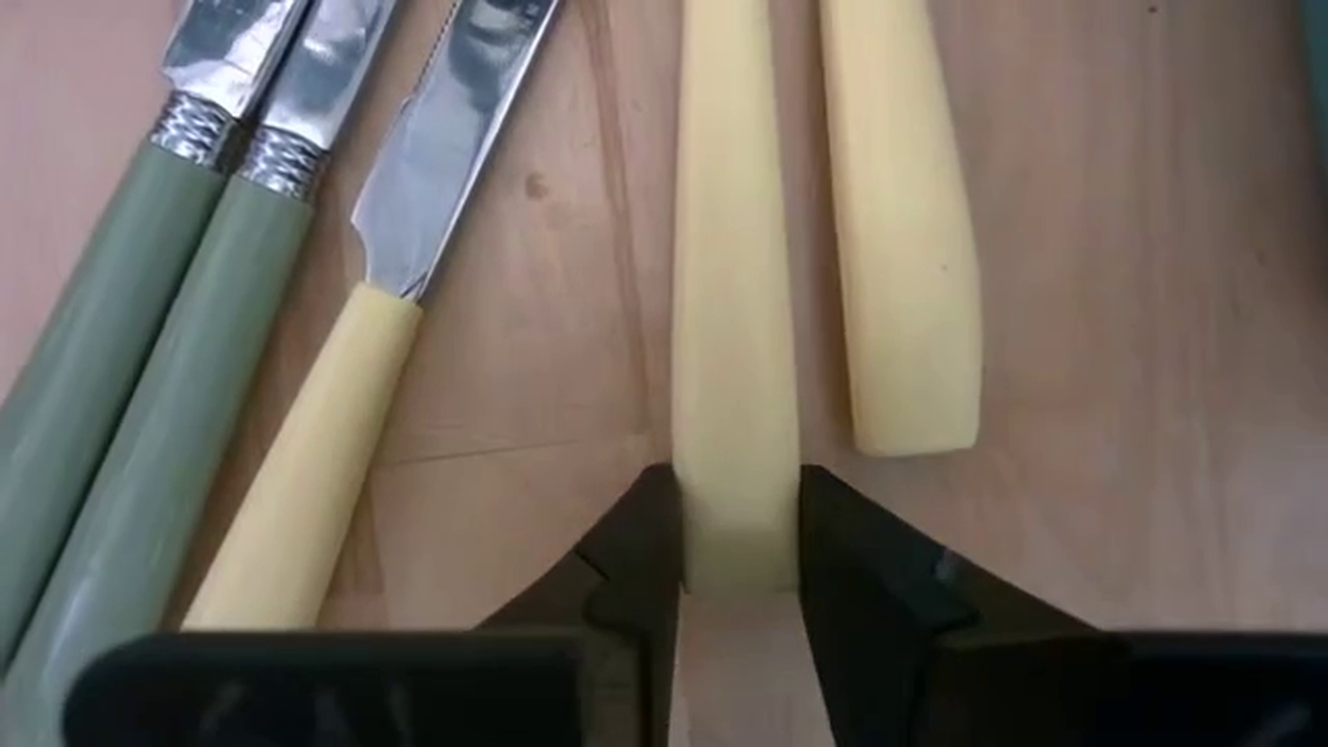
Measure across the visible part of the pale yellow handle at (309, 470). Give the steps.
Real span ≈ 1.3 cm
Opposite edges: (270, 451), (358, 495)
Span in pixels = √((358 - 270)² + (495 - 451)²) = 98 px
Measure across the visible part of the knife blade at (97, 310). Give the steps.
Real span ≈ 1.3 cm
Opposite edges: (64, 295), (154, 337)
Span in pixels = √((154 - 64)² + (337 - 295)²) = 99 px
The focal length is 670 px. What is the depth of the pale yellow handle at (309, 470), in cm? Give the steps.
Depth = focal length · real span / span in pixels = 670 · 1.3 / 98 = 8.9 cm
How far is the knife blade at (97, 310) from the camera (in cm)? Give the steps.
Depth = focal length · real span / span in pixels = 670 · 1.3 / 99 = 8.8 cm
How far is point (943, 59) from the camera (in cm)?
9.9
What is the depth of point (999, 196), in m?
0.10
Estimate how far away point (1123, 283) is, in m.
0.10
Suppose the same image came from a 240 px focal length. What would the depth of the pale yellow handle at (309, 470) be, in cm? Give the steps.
Depth = focal length · real span / span in pixels = 240 · 1.3 / 98 = 3.2 cm
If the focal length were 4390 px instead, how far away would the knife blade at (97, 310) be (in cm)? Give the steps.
Depth = focal length · real span / span in pixels = 4390 · 1.3 / 99 = 57.6 cm
